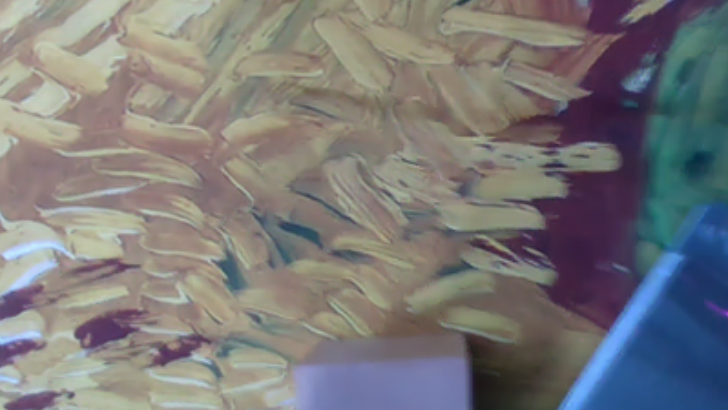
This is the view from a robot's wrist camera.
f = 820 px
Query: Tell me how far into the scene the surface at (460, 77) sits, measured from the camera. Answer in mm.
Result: The surface at (460, 77) sits 328 mm from the camera.
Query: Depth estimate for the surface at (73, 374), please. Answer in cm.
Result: The surface at (73, 374) is at a depth of 33.8 cm.
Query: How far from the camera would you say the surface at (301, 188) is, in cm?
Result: Along the camera's viewing axis, the surface at (301, 188) is 33.2 cm out.
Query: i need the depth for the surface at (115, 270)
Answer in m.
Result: The distance between the lens and the surface at (115, 270) is 0.338 m.
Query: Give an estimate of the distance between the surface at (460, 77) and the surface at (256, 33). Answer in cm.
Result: Measured point to point, the surface at (460, 77) and the surface at (256, 33) are 8.4 cm apart.
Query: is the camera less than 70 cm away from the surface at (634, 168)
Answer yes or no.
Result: yes
